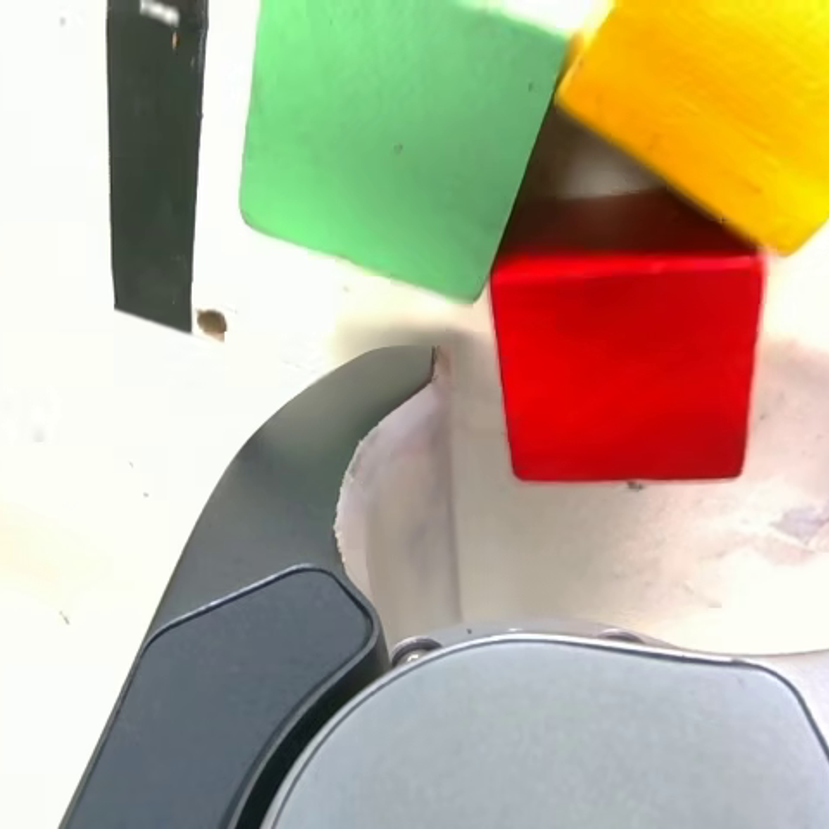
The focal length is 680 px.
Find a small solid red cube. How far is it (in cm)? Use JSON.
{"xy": [629, 361], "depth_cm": 10.7}
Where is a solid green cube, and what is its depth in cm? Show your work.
Pixel: (392, 128)
Endpoints: (255, 77), (524, 167)
Apparent size = √((524 − 255)² + (167 − 77)²) = 284 px
True size ≈ 3.9 cm
Distance from the camera = focal length × true size / apparent size = 680 × 3.9 / 284 = 9.3 cm
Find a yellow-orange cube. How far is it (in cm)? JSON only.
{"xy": [757, 95], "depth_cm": 8.2}
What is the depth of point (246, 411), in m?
0.18
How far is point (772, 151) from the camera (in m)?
0.08
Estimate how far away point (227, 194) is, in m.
0.14
